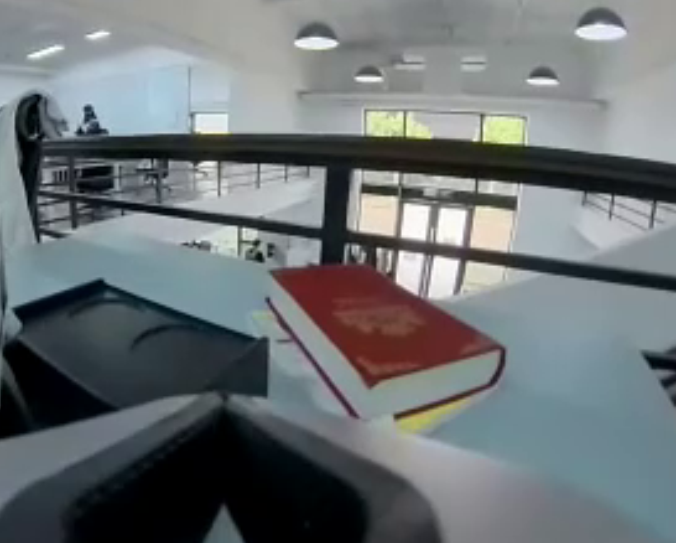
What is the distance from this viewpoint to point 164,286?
625 mm

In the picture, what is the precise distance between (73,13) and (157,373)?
13.817 ft

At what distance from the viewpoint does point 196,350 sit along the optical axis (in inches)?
12.80

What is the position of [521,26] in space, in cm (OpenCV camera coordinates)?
(317.2, -378.6, 528.0)

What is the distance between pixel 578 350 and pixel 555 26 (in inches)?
270.41

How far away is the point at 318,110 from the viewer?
6848 millimetres

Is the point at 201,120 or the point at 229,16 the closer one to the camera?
the point at 229,16

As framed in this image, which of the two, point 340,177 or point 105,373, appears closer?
point 105,373

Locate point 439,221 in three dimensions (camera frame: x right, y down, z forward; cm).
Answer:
(214.3, -100.2, 795.8)

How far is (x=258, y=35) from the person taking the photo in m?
5.117

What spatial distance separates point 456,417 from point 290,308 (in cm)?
21.8

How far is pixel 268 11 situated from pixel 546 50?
473.0 centimetres

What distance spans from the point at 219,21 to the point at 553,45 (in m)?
5.511

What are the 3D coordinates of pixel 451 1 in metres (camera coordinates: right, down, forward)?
(1.947, -3.995, 4.947)

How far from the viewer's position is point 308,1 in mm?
5011

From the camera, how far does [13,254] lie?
2.293 feet

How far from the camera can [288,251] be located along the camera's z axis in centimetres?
723.0

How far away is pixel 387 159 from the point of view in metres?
0.796

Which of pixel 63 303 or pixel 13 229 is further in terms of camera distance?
pixel 13 229

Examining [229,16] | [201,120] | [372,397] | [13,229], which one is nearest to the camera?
[372,397]

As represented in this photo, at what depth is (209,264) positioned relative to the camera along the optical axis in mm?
771

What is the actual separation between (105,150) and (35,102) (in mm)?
276

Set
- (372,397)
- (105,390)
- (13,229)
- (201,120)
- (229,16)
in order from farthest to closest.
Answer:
(201,120)
(229,16)
(13,229)
(372,397)
(105,390)
